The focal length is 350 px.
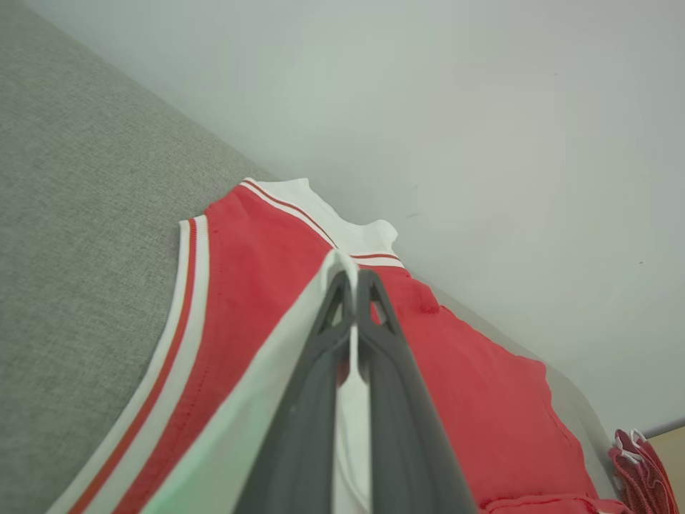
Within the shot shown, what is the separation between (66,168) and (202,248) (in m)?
0.068

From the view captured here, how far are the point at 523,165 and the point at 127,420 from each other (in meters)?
0.515

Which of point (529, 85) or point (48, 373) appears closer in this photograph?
point (48, 373)

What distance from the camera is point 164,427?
0.389 feet

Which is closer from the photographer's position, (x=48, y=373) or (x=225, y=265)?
(x=48, y=373)

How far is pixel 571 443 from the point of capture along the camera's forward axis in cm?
35.1

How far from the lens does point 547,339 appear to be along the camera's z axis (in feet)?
2.374

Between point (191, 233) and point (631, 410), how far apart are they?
133.2 cm

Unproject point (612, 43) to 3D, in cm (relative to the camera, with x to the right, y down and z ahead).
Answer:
(30.7, -24.3, 38.0)

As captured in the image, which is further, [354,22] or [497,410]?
[354,22]

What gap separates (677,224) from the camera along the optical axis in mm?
543

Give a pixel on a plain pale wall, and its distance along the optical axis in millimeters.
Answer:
[463, 108], 422 millimeters

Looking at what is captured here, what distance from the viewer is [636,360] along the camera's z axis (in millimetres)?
798

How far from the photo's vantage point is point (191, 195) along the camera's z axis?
200mm

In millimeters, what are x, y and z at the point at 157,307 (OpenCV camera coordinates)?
(-77, 21, 143)

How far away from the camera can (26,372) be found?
0.103m

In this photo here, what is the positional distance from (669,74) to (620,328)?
20.88 inches

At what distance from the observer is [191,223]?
0.606ft
